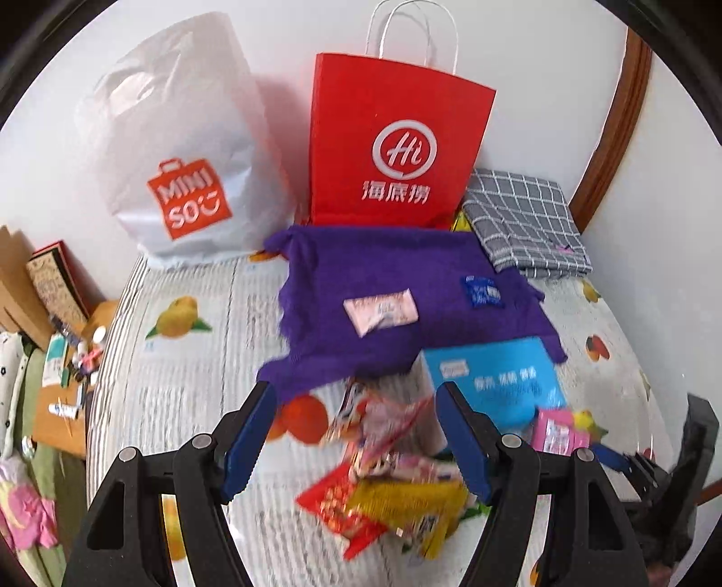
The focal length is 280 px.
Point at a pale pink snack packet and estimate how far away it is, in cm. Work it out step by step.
Location: (381, 309)
Edge pixels: (350, 319), (414, 301)
Span in pixels = √((414 − 350)² + (319 − 301)²) = 66 px
Physical span ≈ 7.8 cm
Distance = focal length × physical span ÷ span in pixels = 280 × 7.8 ÷ 66 = 33.1 cm
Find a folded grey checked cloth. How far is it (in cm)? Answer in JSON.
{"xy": [526, 221], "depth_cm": 44.2}
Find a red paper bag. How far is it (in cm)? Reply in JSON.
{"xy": [393, 149], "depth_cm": 30.1}
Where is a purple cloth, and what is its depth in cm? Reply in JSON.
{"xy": [388, 276], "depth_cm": 37.0}
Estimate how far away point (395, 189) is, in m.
0.35
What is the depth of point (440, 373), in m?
0.23
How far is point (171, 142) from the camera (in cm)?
19.4
